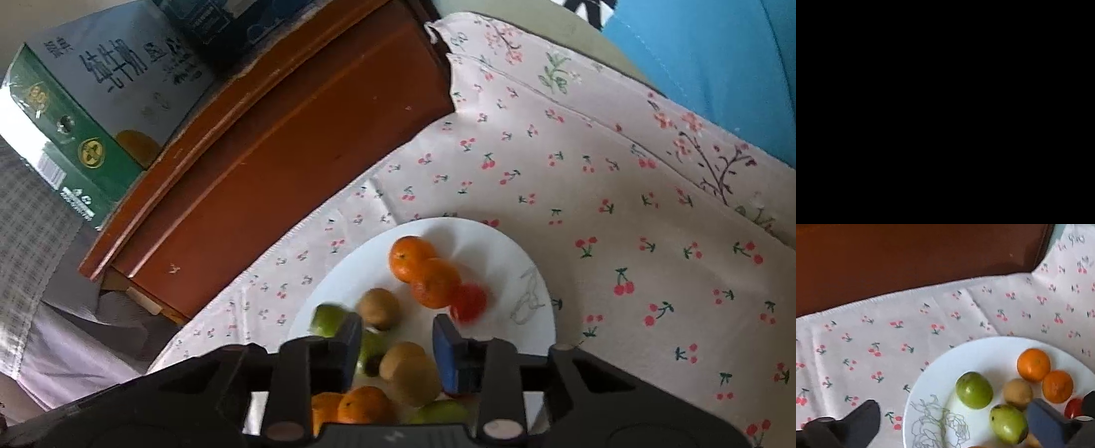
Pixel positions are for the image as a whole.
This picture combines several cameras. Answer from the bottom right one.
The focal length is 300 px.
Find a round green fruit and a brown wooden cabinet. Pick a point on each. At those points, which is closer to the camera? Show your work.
Round green fruit: pixel (974, 390), depth ≈ 24.7 cm
Brown wooden cabinet: pixel (867, 231), depth ≈ 27.6 cm
Compare the depths: 24.7 < 27.6
Answer: round green fruit
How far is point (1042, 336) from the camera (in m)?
0.344
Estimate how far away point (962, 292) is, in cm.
36.9
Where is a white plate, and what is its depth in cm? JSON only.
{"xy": [995, 349], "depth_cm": 30.1}
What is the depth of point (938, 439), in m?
0.229
